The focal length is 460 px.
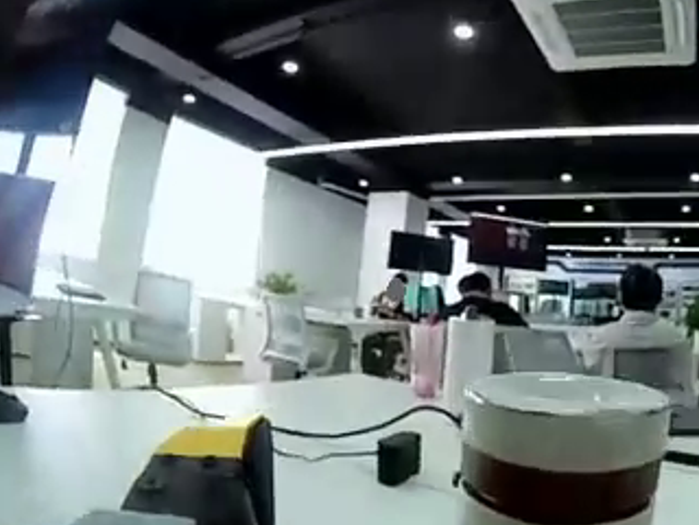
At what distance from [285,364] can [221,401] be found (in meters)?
2.951

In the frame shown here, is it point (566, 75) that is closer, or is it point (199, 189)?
point (566, 75)

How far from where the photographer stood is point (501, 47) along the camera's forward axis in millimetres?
3035

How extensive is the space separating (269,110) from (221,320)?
2233mm

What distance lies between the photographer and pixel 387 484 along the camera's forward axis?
543 mm

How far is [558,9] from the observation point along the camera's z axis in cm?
201.8

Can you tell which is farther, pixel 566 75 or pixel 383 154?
pixel 383 154

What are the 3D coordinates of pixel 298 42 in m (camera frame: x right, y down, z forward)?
(-0.530, -1.809, 3.607)

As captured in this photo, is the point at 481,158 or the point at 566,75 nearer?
the point at 566,75

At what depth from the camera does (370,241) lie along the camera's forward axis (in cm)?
663.4

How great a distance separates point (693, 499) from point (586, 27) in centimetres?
250.5

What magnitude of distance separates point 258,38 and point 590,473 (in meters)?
4.141

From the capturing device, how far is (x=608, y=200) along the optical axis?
481.2 centimetres

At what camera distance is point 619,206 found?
4821 millimetres

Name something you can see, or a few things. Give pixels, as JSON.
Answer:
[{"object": "black cable", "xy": [326, 436]}]

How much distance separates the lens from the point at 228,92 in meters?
4.487

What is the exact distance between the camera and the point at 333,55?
3.738 meters

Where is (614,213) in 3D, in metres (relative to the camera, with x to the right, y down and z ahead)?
(3.178, -0.573, 4.888)
